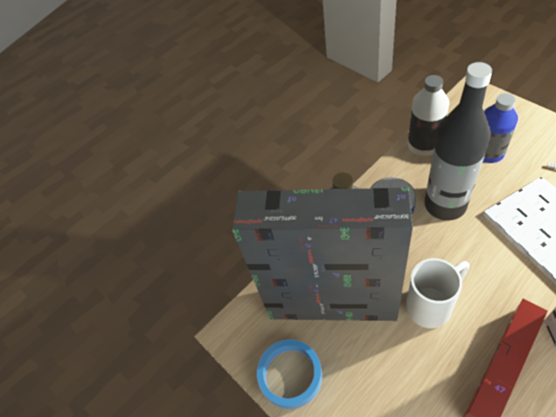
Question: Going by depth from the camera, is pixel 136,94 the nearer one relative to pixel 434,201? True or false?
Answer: False

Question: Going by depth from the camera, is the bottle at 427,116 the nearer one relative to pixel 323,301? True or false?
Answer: False

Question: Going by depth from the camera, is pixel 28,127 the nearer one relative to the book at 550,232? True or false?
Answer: False

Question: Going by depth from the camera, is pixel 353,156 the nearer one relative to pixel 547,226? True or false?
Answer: False

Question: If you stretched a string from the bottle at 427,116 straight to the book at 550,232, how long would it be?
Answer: Approximately 28.3 cm.

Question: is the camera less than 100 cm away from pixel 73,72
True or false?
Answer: False

